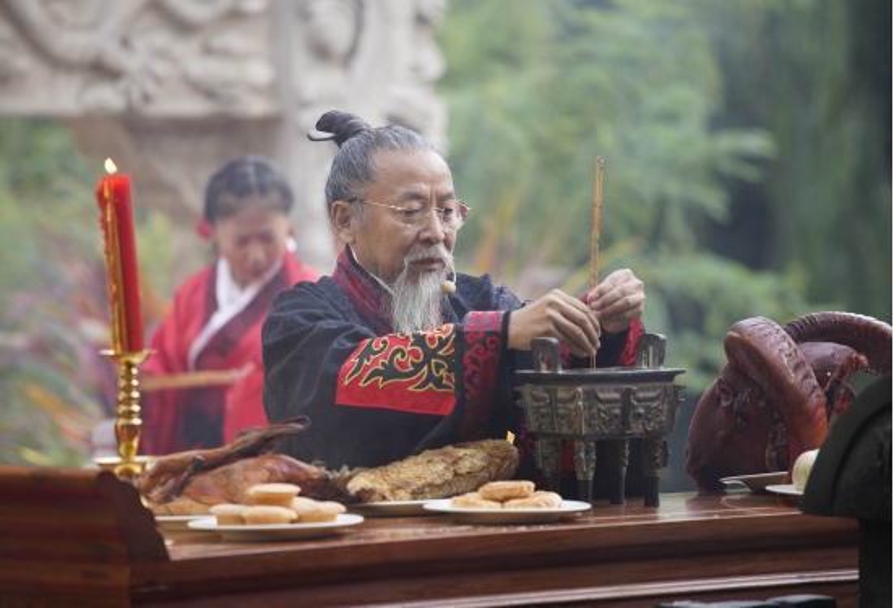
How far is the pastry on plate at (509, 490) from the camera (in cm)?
445.3
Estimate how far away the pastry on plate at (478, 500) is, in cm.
442.8
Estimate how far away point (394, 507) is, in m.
4.537
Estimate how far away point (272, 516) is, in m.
4.304
